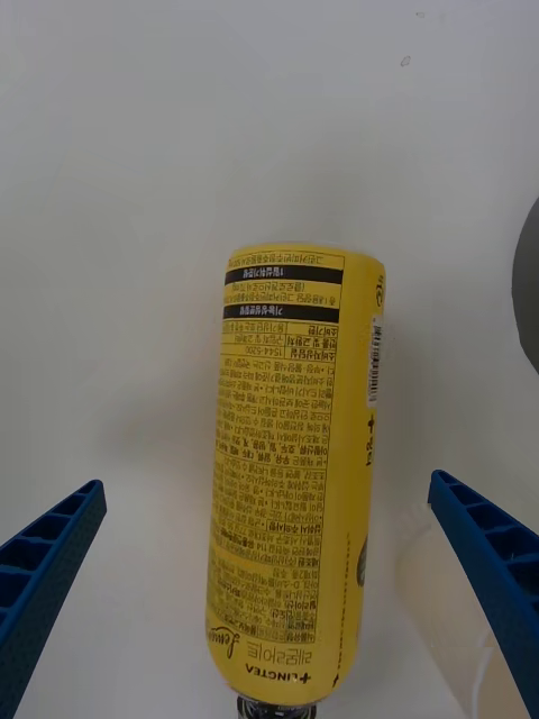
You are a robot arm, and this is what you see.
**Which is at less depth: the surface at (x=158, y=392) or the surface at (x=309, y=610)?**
When the surface at (x=158, y=392) and the surface at (x=309, y=610) are compared by distance to the camera, the closer is the surface at (x=309, y=610).

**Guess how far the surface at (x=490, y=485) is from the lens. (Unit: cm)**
Along the camera's viewing axis, the surface at (x=490, y=485) is 22.6 cm out.

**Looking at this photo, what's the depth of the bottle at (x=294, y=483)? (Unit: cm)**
The camera is separated from the bottle at (x=294, y=483) by 14.9 cm.

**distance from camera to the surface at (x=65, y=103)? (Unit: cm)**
The distance between the lens and the surface at (x=65, y=103) is 20.0 cm.

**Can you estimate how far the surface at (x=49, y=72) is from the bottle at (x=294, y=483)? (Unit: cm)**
From the bottle at (x=294, y=483) to the surface at (x=49, y=72) it is 21.1 cm.

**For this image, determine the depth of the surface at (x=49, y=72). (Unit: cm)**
Judging by eye, the surface at (x=49, y=72) is 19.9 cm from the camera.

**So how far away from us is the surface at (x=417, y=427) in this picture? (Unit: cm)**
The depth of the surface at (x=417, y=427) is 22.1 cm.

